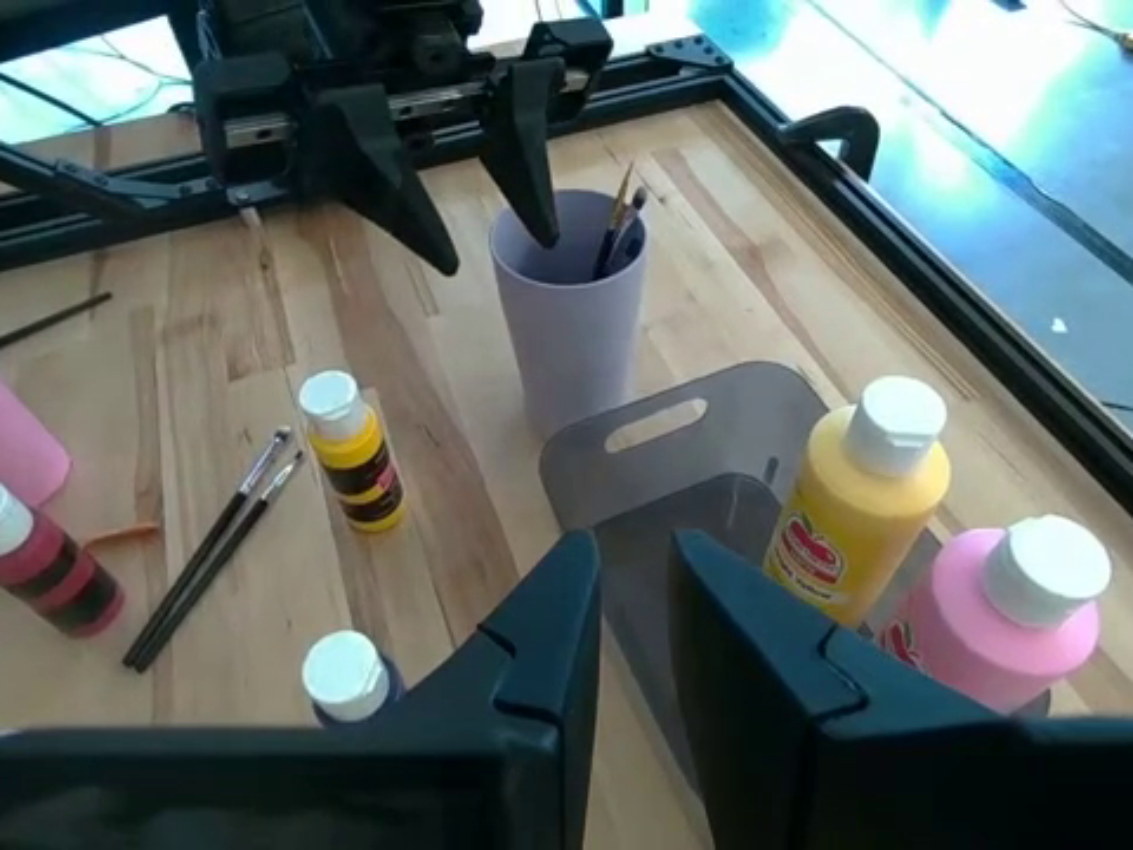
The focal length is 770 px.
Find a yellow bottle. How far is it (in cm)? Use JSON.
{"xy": [872, 482], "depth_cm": 25.5}
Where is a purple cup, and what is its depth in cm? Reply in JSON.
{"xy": [567, 310], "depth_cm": 35.0}
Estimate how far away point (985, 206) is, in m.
1.94
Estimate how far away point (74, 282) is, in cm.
54.5
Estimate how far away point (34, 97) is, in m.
0.69
